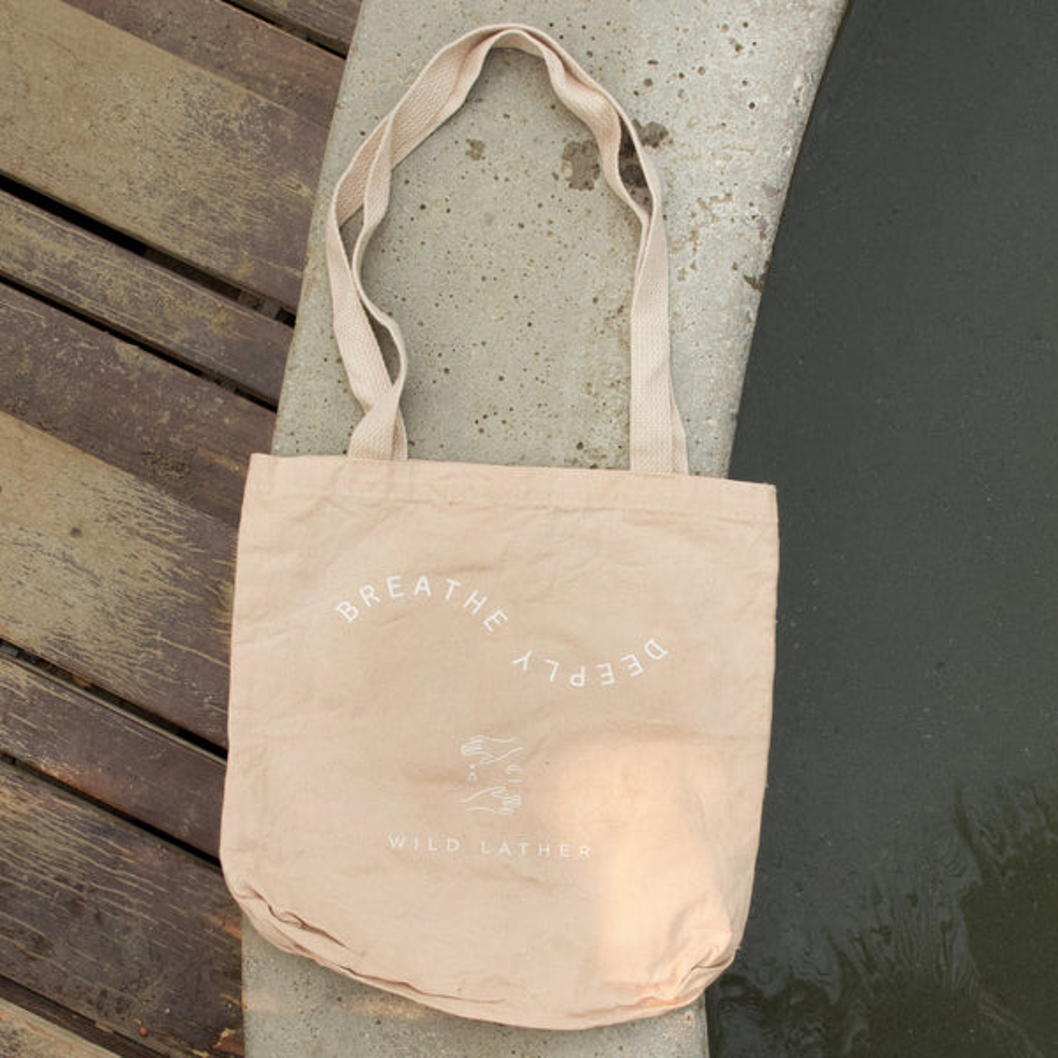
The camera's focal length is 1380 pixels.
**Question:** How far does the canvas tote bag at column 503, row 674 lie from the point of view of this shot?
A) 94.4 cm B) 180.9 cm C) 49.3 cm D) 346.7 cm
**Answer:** A)

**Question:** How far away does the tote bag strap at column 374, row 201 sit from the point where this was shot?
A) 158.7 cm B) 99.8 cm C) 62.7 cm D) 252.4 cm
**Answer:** B)

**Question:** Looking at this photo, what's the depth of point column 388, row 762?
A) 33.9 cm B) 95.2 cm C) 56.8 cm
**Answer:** B)

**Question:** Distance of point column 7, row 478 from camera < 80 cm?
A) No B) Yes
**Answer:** A)

